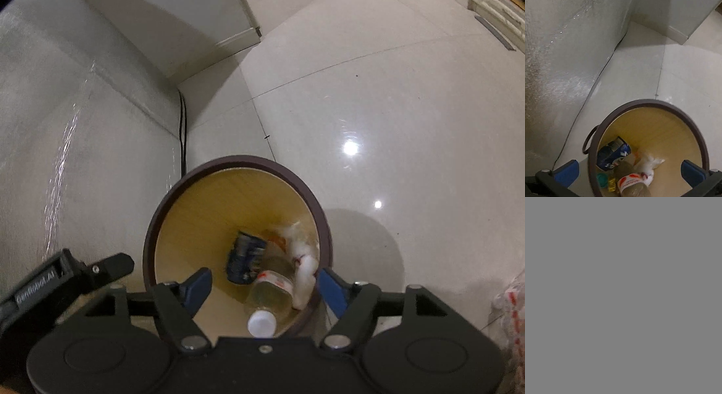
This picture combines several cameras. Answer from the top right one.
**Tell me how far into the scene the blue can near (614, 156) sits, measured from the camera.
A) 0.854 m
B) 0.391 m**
B

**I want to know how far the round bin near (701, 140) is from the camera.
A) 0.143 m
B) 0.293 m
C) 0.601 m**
B

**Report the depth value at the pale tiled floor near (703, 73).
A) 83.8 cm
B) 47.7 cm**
A

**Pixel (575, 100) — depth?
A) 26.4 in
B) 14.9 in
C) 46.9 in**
B

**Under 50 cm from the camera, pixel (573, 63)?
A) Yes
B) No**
A

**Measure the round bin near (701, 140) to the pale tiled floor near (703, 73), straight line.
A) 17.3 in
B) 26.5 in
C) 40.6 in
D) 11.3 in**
B

